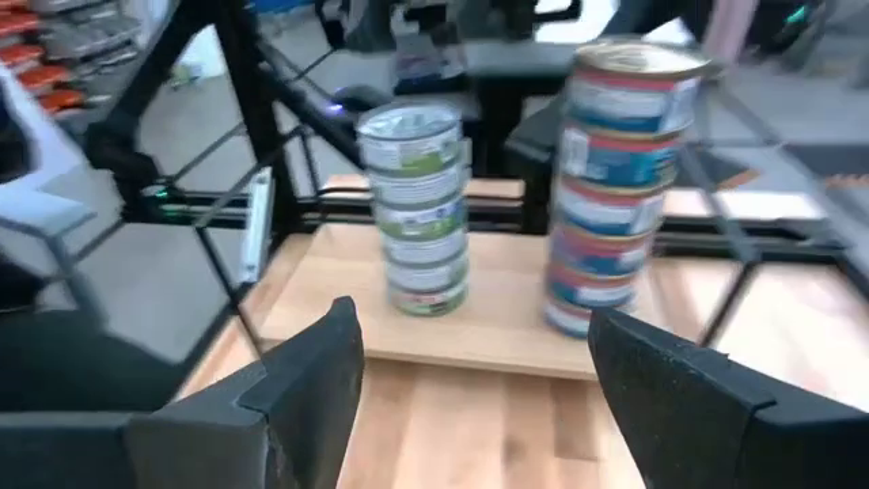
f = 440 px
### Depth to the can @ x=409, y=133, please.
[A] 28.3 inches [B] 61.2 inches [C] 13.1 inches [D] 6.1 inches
[C]

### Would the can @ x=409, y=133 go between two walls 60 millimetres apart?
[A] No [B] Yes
[A]

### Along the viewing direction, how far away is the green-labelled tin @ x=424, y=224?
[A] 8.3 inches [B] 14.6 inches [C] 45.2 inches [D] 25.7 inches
[B]

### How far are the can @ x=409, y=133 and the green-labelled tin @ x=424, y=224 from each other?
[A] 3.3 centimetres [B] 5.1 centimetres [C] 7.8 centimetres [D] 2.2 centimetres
[C]

